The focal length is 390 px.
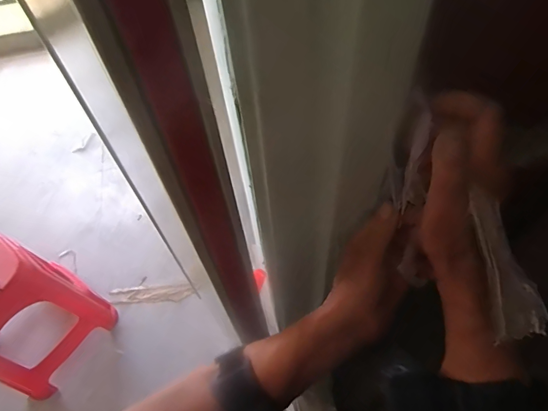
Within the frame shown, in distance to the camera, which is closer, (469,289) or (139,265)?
(469,289)

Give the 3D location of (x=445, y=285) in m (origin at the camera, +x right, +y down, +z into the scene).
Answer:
(0.114, 0.053, 0.256)

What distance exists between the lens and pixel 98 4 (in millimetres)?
170

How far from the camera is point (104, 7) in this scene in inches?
6.77

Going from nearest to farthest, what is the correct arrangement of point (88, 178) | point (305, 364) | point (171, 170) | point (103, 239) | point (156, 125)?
1. point (156, 125)
2. point (171, 170)
3. point (305, 364)
4. point (103, 239)
5. point (88, 178)

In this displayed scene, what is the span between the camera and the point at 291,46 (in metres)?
0.23

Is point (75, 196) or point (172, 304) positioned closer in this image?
point (172, 304)

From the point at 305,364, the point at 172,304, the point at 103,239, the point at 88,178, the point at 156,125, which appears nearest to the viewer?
the point at 156,125

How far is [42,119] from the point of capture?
6.280ft

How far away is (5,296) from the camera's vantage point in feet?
3.21

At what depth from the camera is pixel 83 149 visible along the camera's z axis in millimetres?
1810

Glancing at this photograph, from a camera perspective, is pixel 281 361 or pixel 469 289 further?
pixel 281 361

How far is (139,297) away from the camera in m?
1.41

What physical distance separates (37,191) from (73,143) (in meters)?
0.28

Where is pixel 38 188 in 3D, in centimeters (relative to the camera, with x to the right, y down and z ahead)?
(-101.7, -7.1, 169.7)

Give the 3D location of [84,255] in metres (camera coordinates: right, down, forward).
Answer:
(-0.733, 0.193, 1.516)

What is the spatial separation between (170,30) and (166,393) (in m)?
0.28

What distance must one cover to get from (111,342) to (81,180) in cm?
73.7

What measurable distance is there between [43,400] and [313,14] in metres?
1.47

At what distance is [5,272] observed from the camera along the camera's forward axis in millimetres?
1004

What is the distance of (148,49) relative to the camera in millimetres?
199

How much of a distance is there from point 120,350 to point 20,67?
1647 mm

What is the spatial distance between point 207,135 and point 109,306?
1.29 m
